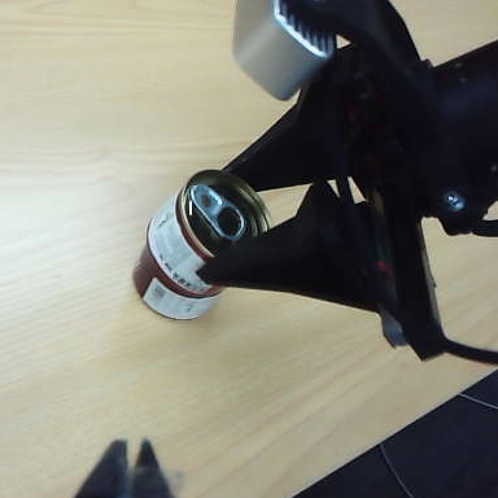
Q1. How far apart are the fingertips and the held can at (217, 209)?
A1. 21.3 cm away.

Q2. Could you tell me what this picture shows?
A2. A black robotic gripper has its fingers around a small dark red can with a white label and a pull tab, on a light wooden surface.

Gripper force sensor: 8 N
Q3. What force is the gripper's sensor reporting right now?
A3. The gripper force sensor reads 8 N.

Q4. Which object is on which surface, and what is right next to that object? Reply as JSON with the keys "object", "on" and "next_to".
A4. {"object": "can", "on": "wooden surface", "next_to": "black gripper fingers"}

